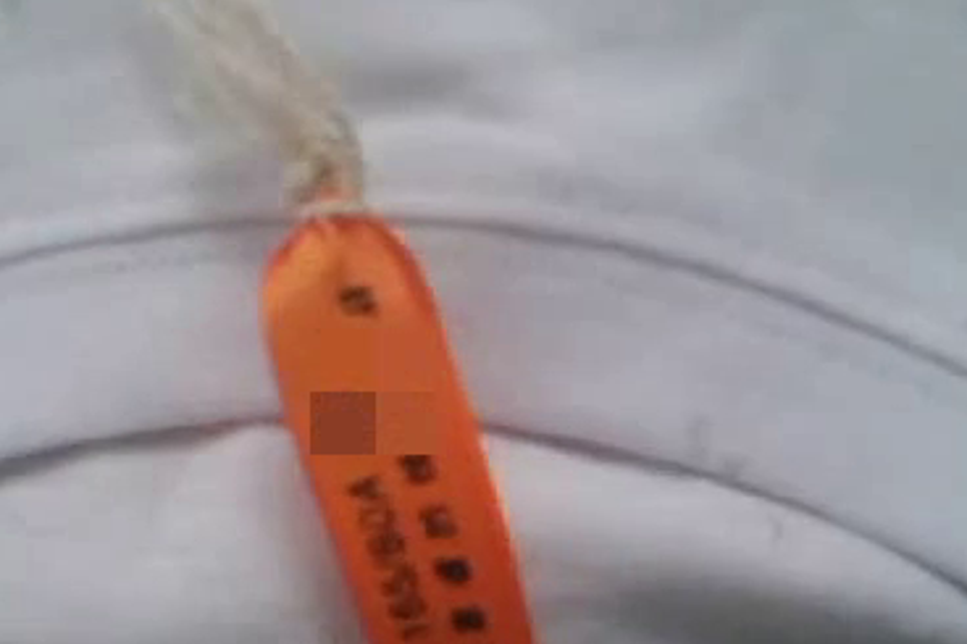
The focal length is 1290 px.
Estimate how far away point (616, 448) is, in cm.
11.0
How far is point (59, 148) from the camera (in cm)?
11.3
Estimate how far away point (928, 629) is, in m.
0.110
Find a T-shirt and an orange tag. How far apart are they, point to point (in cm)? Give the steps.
T-shirt: pixel (815, 193), depth ~ 11.3 cm
Orange tag: pixel (379, 411), depth ~ 10.0 cm
Difference across the image ~ 4.3 cm
Depth difference = 11.3 - 10.0 = 1.3 cm
Straight-line distance = sqrt(difference across the image**2 + depth difference**2) = sqrt(4.3**2 + 1.3**2) = 4.5 cm
